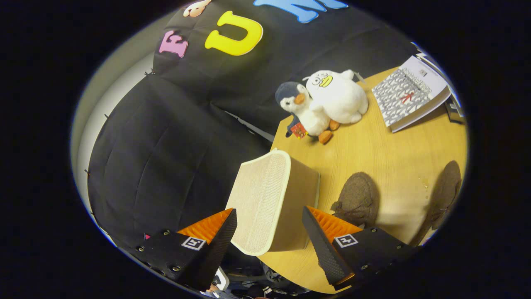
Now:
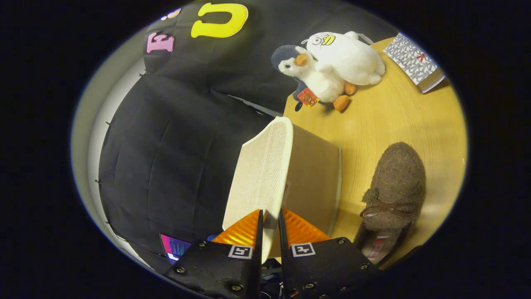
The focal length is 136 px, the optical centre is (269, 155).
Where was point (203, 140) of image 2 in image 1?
[196, 151]
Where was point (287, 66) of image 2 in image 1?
[287, 103]
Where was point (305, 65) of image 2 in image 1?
[301, 104]
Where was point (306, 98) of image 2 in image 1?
[298, 131]
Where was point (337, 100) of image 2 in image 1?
[321, 135]
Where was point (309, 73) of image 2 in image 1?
[303, 110]
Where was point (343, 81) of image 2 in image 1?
[329, 119]
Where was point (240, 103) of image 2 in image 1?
[235, 121]
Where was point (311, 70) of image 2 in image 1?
[305, 108]
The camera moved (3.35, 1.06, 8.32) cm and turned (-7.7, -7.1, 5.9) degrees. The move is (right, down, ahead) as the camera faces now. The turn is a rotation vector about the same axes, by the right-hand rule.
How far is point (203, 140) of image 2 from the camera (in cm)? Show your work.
Same point in image 1: (196, 151)
Lens distortion: too large to triangulate
Estimated depth ≈ 86.0 cm
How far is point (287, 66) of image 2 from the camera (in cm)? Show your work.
Same point in image 1: (287, 103)
Lens distortion: too large to triangulate
Estimated depth ≈ 24.2 cm
